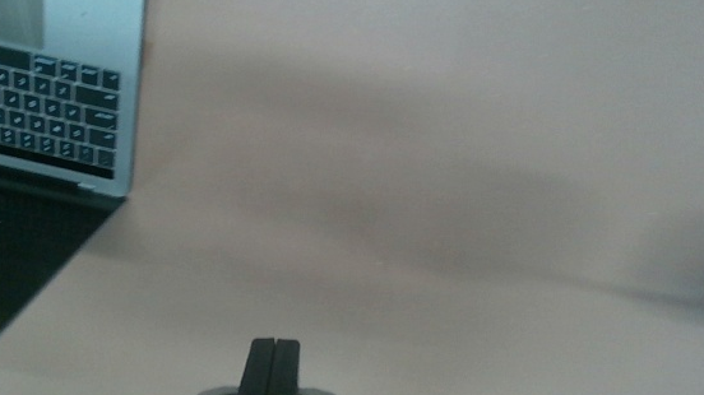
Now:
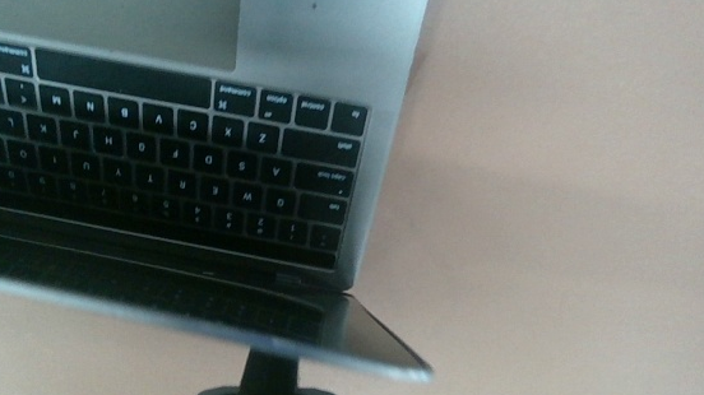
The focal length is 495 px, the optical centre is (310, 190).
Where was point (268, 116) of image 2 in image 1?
[65, 77]
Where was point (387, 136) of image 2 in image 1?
[133, 92]
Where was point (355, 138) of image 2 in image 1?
[115, 92]
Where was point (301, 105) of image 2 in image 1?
[83, 71]
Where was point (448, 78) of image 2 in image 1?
[166, 59]
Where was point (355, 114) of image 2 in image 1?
[114, 77]
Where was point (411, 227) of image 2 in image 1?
[160, 154]
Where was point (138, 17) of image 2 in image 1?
out of view
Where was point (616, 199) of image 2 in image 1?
[275, 137]
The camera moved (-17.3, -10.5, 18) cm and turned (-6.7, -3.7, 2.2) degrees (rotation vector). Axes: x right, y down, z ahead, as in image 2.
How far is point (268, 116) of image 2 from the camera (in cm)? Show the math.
In image 1: (65, 77)
Lens distortion: small
Corrected for the turn = (65, 77) rotated by (6.7, 3.7, -2.2) degrees = (91, 28)
Parallax in x = 91 - 268 = -177 px
Pixels from centre = 91 - 310 = -219 px
Depth = (focal length × move right - pixels from centre × move ahead) / parallax = (495 × (-17.3) - (-219) × 18) / (-177) = (-8563.5 - (-3942)) / (-177) = -4621.5 / (-177) = 26.1 cm
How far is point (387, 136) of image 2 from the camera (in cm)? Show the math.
In image 1: (133, 92)
Lens distortion: small
Corrected for the turn = (133, 92) rotated by (6.7, 3.7, -2.2) degrees = (159, 39)
Parallax in x = 159 - 387 = -228 px
Pixels from centre = 159 - 310 = -151 px
Depth = (focal length × move right - pixels from centre × move ahead) / parallax = (495 × (-17.3) - (-151) × 18) / (-228) = (-8563.5 - (-2718)) / (-228) = -5845.5 / (-228) = 25.6 cm
